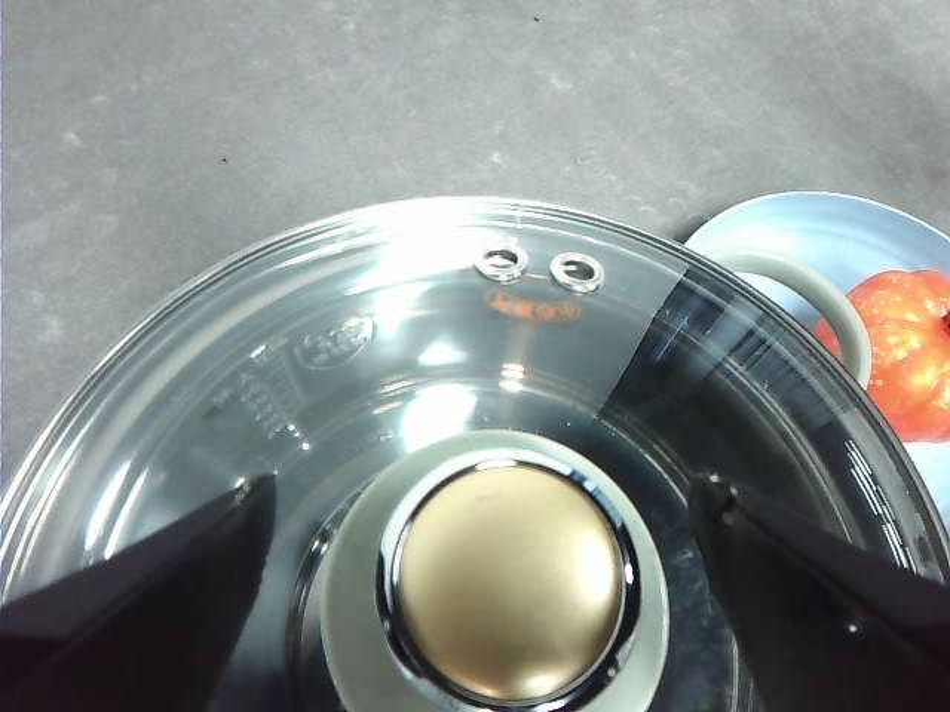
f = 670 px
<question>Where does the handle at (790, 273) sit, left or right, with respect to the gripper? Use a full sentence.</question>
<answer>Aligning the TCP with the handle at (790, 273) requires a shift to the right.</answer>
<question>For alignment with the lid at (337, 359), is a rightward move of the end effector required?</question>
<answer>No</answer>
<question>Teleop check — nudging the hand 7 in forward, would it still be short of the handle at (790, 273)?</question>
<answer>No</answer>
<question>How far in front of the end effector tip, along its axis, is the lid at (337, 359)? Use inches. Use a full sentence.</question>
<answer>The forward offset of the lid at (337, 359) from the gripper's fingertips along the tool axis is 3.6 in.</answer>
